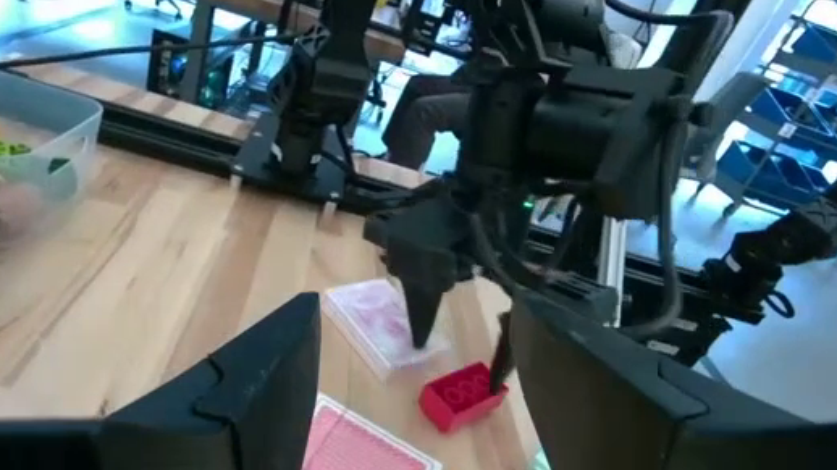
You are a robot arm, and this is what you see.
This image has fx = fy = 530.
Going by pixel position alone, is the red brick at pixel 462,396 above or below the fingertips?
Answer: The red brick at pixel 462,396 appears below the fingertips in the photo.
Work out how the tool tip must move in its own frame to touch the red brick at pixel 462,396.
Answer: Shift 5.1 centimeters to the right, 18.8 centimeters down and 21.5 centimeters forward.
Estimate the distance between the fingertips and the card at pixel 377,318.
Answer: My estimate: 34.3 centimeters.
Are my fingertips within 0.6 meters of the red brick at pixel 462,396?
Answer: Yes.
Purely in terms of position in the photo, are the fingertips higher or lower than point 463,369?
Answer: The fingertips are higher in the photo.
